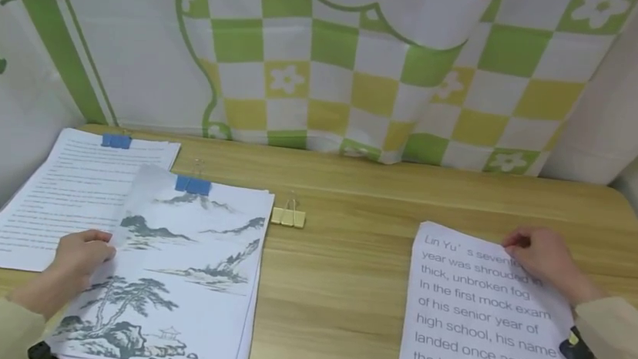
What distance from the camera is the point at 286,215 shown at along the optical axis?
577mm

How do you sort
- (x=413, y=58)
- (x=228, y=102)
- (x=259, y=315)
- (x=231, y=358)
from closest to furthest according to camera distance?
(x=231, y=358), (x=259, y=315), (x=413, y=58), (x=228, y=102)

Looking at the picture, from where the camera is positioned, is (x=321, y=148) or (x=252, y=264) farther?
(x=321, y=148)

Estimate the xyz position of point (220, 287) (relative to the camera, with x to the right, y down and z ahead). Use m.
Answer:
(-0.129, 0.156, 0.477)

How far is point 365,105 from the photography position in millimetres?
621

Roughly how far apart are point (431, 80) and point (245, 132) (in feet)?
1.086

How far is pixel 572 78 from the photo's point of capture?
21.69 inches

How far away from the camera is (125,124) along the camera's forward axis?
2.254 ft

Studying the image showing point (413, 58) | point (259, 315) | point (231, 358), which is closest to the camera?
point (231, 358)

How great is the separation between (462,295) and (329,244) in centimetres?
19.3

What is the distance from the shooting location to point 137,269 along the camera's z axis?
47.3cm

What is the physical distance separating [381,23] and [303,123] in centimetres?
23.1

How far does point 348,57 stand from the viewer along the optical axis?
1.876 feet

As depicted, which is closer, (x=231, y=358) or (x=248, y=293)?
(x=231, y=358)

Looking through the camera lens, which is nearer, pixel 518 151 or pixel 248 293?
pixel 248 293

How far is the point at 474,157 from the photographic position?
2.254ft

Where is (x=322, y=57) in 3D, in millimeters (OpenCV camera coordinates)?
(4, -207, 589)

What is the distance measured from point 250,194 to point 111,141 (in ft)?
0.963

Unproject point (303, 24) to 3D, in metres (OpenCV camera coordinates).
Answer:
(-0.024, -0.250, 0.561)

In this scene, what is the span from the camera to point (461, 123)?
64.1cm

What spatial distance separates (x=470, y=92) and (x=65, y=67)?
2.187 ft

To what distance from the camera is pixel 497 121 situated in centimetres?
62.2

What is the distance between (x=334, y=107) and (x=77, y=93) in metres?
0.462
